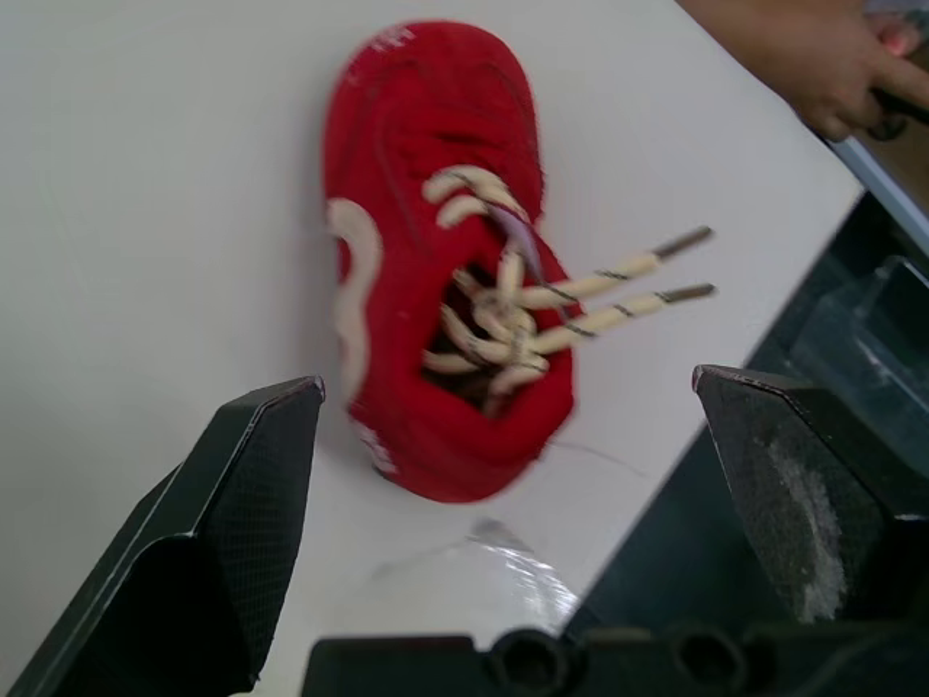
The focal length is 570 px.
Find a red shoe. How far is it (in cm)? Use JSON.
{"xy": [456, 400], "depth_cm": 13.9}
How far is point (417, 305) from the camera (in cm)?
13.5
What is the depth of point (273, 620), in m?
0.08
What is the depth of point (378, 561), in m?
0.17
